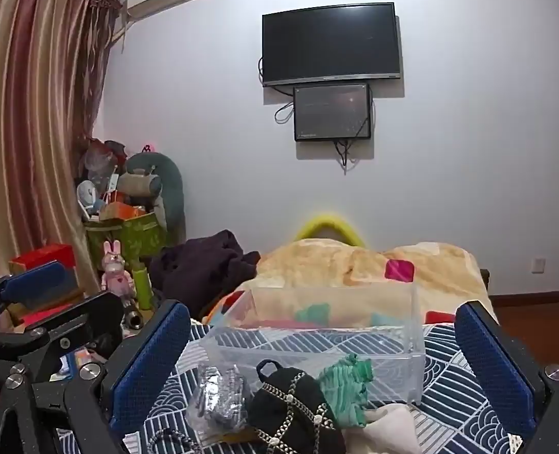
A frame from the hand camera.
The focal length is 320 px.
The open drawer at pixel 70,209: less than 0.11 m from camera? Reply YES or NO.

Can't see any open drawer.

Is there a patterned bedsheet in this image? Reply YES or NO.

YES.

